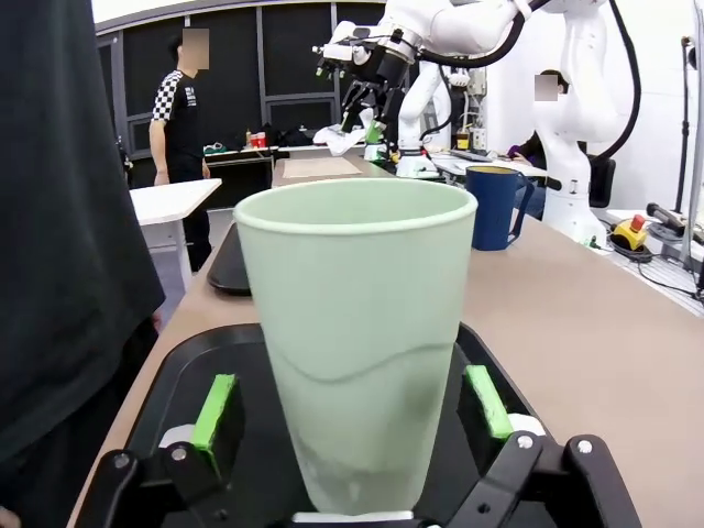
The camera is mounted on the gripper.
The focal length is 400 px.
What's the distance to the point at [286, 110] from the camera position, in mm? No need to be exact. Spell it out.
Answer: four thousand two hundred seventy-one millimetres
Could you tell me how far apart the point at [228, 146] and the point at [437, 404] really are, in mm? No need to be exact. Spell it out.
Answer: four thousand six hundred fifty-five millimetres
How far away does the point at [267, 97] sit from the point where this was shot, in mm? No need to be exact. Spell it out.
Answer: four thousand one hundred eighty-three millimetres
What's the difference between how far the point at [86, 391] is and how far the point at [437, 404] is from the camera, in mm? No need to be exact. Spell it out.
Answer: one hundred forty-eight millimetres
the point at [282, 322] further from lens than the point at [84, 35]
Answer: no
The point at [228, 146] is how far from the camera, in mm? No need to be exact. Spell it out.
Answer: four thousand three hundred sixteen millimetres
